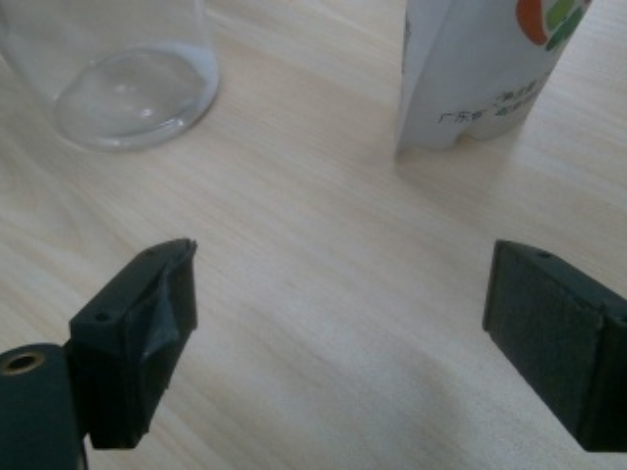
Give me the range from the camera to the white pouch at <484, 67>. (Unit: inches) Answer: 5.5 in
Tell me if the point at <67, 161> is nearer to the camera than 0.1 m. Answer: no
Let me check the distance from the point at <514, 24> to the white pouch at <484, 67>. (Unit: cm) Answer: 1.5 cm
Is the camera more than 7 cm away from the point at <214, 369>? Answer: yes
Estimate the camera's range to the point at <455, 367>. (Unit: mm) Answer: 128 mm
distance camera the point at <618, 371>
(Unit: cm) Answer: 6.7 cm
